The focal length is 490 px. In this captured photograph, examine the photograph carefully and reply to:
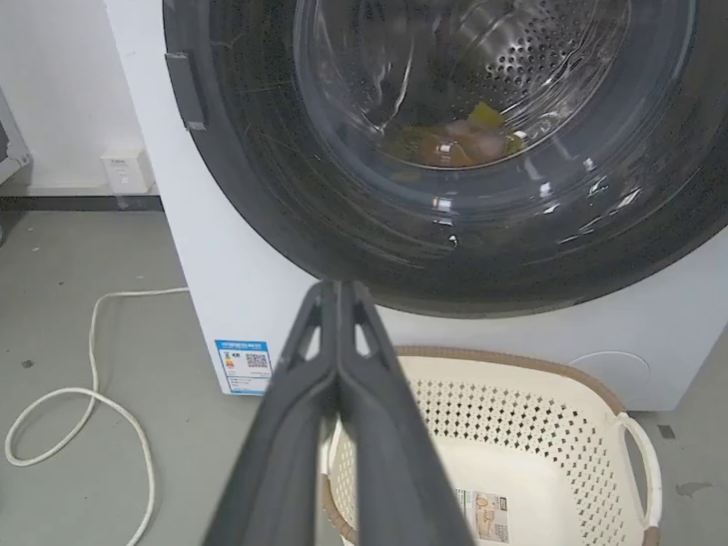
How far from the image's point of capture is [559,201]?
1.470 feet

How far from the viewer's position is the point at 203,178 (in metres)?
0.471

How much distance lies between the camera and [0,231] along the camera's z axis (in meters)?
1.081

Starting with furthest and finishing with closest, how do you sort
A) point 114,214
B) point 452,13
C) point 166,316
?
1. point 114,214
2. point 166,316
3. point 452,13

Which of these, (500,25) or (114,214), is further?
(114,214)

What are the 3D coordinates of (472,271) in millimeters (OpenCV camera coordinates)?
(103, -1, 466)

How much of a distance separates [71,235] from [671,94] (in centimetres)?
117.8

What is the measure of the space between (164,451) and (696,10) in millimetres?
743

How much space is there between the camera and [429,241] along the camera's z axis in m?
0.468

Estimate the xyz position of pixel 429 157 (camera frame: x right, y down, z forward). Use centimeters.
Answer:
(6.5, -11.3, 48.0)

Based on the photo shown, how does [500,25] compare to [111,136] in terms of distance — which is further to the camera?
[111,136]

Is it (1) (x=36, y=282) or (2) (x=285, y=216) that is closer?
(2) (x=285, y=216)

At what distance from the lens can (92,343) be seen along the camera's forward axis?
2.718 ft

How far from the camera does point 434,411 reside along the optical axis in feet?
2.095

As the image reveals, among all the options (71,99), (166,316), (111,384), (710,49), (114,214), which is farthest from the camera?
(114,214)

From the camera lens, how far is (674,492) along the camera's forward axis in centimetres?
59.8

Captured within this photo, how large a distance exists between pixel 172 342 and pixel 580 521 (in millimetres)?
650

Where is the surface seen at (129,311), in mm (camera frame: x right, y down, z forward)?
(-436, 74, 890)

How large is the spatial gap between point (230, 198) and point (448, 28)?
0.244m

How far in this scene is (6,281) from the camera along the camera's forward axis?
0.981 metres

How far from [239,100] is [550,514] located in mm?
567

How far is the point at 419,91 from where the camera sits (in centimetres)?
44.6

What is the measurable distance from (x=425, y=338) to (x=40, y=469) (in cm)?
55.5
